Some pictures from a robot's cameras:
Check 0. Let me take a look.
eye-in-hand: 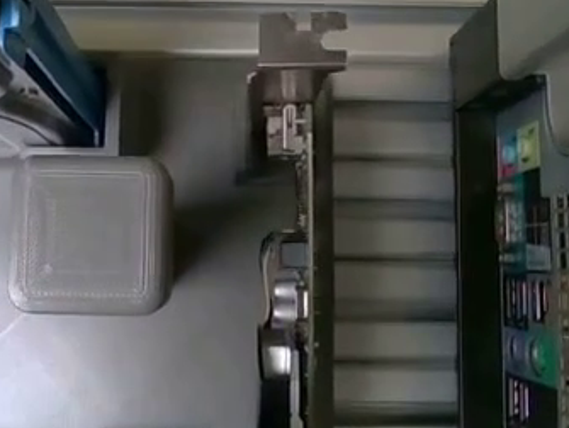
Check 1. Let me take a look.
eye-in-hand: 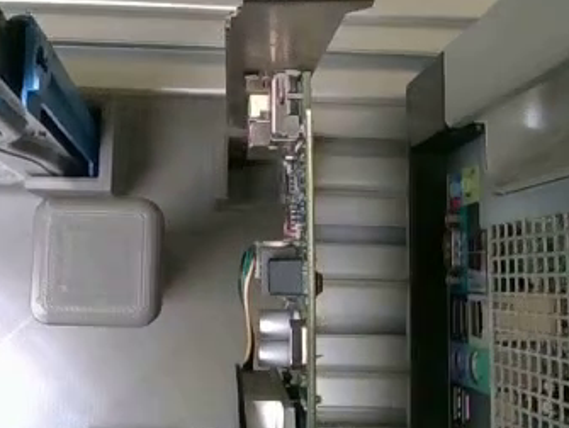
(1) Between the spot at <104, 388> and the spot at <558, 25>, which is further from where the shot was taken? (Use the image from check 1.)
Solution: The spot at <104, 388>.
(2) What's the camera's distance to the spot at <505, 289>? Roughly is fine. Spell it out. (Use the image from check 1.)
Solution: Twenty-four centimetres.
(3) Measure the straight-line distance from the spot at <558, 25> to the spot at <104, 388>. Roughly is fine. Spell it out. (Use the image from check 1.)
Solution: Twenty-one centimetres.
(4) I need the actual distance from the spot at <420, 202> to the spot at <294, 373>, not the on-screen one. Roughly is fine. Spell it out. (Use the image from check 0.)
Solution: Eleven centimetres.
